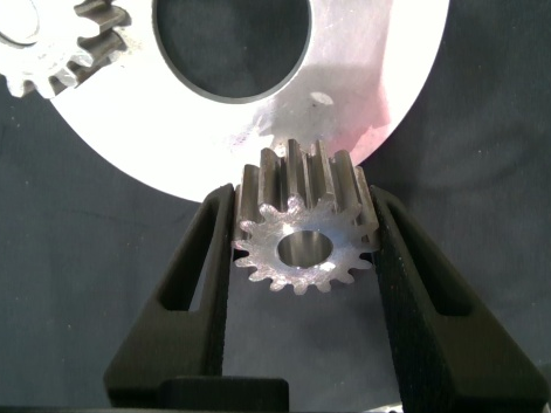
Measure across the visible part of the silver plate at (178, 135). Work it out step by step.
True size ≈ 12.7 cm
Opposite edges: (53, 100), (413, 100)
Size in the image = 413 − 53 = 360 px
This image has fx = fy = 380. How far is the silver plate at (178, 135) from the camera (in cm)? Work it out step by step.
Depth = focal length × true size ÷ size in the image = 380 × 12.7 ÷ 360 = 13.4 cm
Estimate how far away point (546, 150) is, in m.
0.16
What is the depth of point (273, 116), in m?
0.14
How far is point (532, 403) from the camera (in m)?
0.06
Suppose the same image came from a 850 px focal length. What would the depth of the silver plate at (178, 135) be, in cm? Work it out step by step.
Depth = focal length × true size ÷ size in the image = 850 × 12.7 ÷ 360 = 30.0 cm
